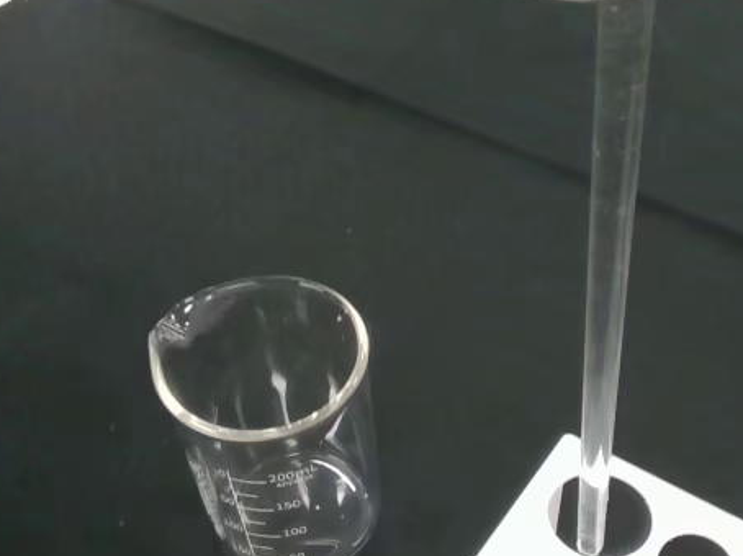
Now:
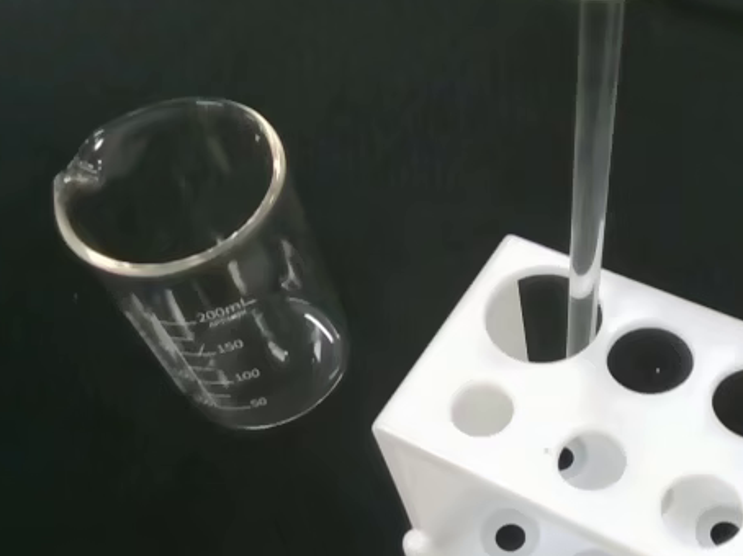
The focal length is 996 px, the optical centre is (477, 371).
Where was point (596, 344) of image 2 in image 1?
[648, 544]
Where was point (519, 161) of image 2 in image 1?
[543, 345]
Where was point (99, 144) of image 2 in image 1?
[188, 308]
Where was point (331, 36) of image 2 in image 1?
[372, 209]
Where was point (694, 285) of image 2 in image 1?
[702, 480]
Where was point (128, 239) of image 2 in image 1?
[200, 393]
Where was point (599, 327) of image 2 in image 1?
[650, 528]
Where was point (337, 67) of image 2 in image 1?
[377, 238]
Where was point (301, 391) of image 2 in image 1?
[336, 548]
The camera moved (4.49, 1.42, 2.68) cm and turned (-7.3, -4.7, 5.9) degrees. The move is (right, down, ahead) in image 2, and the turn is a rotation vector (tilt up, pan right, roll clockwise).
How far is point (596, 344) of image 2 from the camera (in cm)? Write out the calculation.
Match in image 1: (648, 544)
Lens distortion: small
With the camera's turn undone = (648, 544) rotated by (7.3, 4.7, -5.9) degrees = (741, 395)
Disparity in x = 741 - 596 = 145 px
Pixels from centre = 741 - 477 = 264 px
Depth = (focal length * move right - pixels from centre * move ahead) / disparity = (996 * 4.49 - 264 * 2.68) / 145 = (4472.04 - 707.52) / 145 = 3764.52 / 145 = 26.0 cm
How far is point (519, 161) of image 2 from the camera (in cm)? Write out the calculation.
Match in image 1: (543, 345)
Lens distortion: small
With the camera's turn undone = (543, 345) rotated by (7.3, 4.7, -5.9) degrees = (617, 205)
Disparity in x = 617 - 519 = 98 px
Pixels from centre = 617 - 477 = 140 px
Depth = (focal length * move right - pixels from centre * move ahead) / disparity = (996 * 4.49 - 140 * 2.68) / 98 = (4472.04 - 375.2) / 98 = 4096.84 / 98 = 41.8 cm
